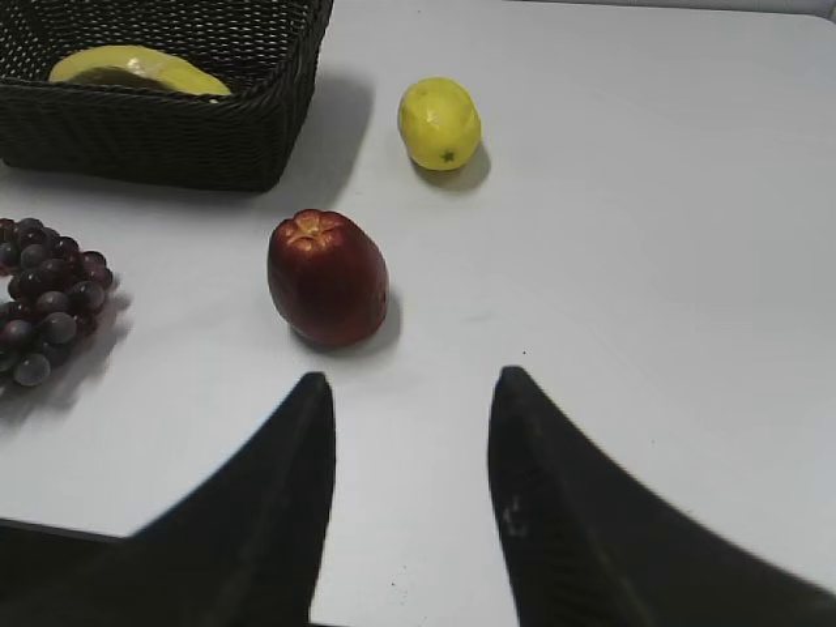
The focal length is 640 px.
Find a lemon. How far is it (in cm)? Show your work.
Position in the image: (440, 124)
Endpoints: (424, 80), (454, 170)
Size in the image = √((454 − 424)² + (170 − 80)²) = 95 px
True size ≈ 7.4 cm
Depth = focal length × true size ÷ size in the image = 640 × 7.4 ÷ 95 = 49.9 cm
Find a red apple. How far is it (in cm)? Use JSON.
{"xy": [328, 277], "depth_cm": 36.0}
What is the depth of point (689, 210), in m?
0.45
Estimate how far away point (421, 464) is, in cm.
36.1
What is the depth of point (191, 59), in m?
0.61
